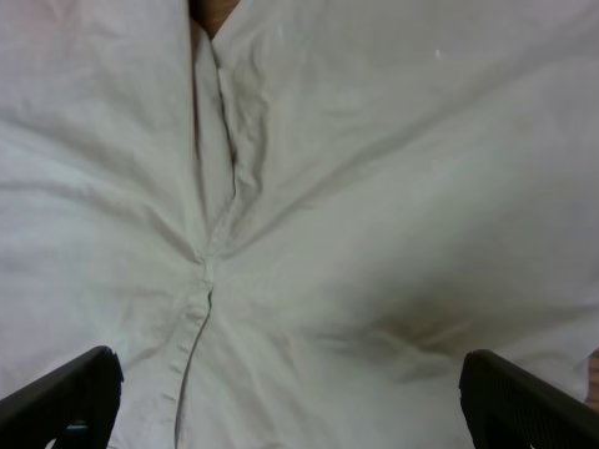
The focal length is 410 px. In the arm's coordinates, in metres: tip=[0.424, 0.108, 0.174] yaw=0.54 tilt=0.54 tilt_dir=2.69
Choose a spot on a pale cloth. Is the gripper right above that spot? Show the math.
Pale cloth: pixel (345, 197)
Going straight down, the gripper lands at: (375, 280)
Gap right in the image ≈ -0.021 m
Gap up in the image ≈ 0.055 m
Image right, in the arm's axes = (cos(yaw), sin(yaw)) = (cos(0.54), sin(0.54)) = (0.858, 0.514)
Image up, in the arm's axes = (-sin(yaw), cos(yaw)) = (-0.514, 0.858)
Move = gap right × image right + gap up × image up = -0.021 × (0.858, 0.514) + 0.055 × (-0.514, 0.858) = (-0.046, 0.036) m
New position = tip + move = (0.424, 0.108) + (-0.046, 0.036) = (0.378, 0.144) m
Distance to move = √((-0.046)² + 0.036²) = 0.058 m
Lined up (within 0.02 m)? 0.058 ≥ 0.02, so no
